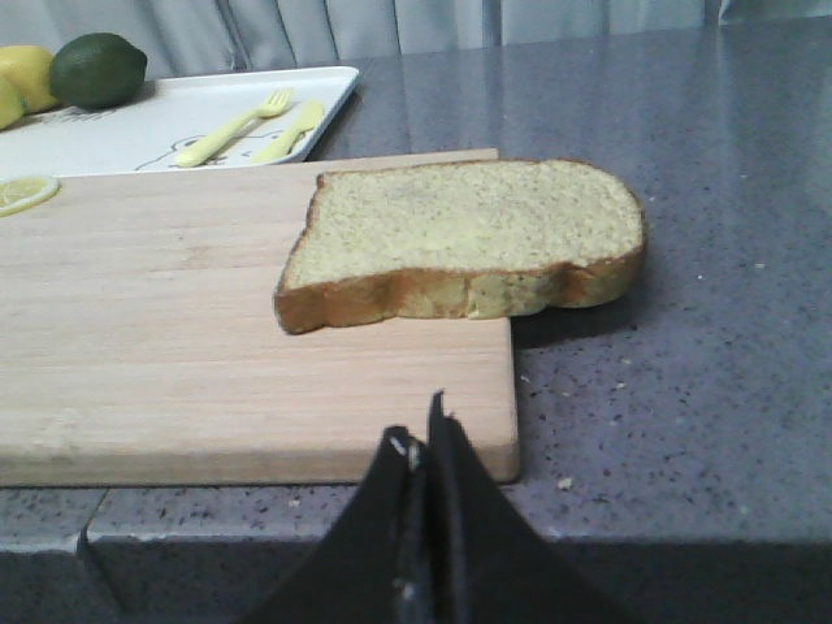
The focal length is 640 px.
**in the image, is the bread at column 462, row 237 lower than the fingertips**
no

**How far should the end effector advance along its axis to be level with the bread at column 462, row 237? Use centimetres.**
approximately 14.8 centimetres

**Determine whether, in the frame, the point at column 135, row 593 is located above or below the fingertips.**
below

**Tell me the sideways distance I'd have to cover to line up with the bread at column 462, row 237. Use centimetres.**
1.6 centimetres to the right

